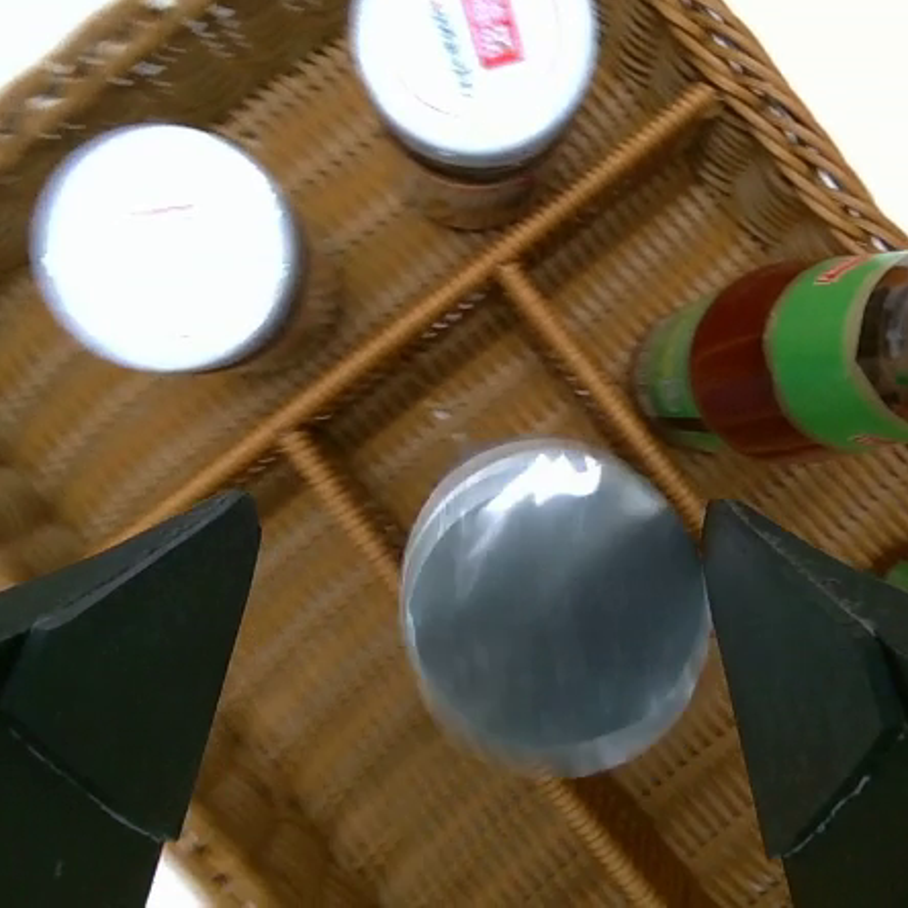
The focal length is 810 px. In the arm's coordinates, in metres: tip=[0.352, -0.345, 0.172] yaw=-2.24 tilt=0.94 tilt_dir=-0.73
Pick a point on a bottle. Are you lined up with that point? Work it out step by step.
Bottle: at (471, 17)
Where the gripper would land, going straight down: (475, 515)
Error right in the image ≈ 0.000 m
Error up in the image ≈ 0.122 m
Image right, in the arm's axes = (cos(yaw), sin(yaw)) = (cos(-2.24), sin(-2.24)) = (-0.620, -0.784)
Image up, in the arm's axes = (-sin(yaw), cos(yaw)) = (0.784, -0.620)
Move = error right × image right + error up × image up = 0.000 × (-0.620, -0.784) + 0.122 × (0.784, -0.620) = (0.096, -0.076) m
Target = tip + move = (0.352, -0.345) + (0.096, -0.076) = (0.448, -0.421) m
Distance to move = √(0.096² + (-0.076)²) = 0.122 m
Lined up (within 0.02 m)? 0.122 ≥ 0.02, so no
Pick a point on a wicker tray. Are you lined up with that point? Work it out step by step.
Wicker tray: at (17, 452)
Where the gripper would land, going straight down: (475, 515)
Error right in the image ≈ -0.161 m
Error up in the image ≈ 0.014 m
Image right, in the arm's axes = (cos(yaw), sin(yaw)) = (cos(-2.24), sin(-2.24)) = (-0.620, -0.784)
Image up, in the arm's axes = (-sin(yaw), cos(yaw)) = (0.784, -0.620)
Move = error right × image right + error up × image up = -0.161 × (-0.620, -0.784) + 0.014 × (0.784, -0.620) = (0.111, 0.118) m
Target = tip + move = (0.352, -0.345) + (0.111, 0.118) = (0.463, -0.227) m
Distance to move = √(0.111² + 0.118²) = 0.162 m
Lined up (within 0.02 m)? 0.162 ≥ 0.02, so no
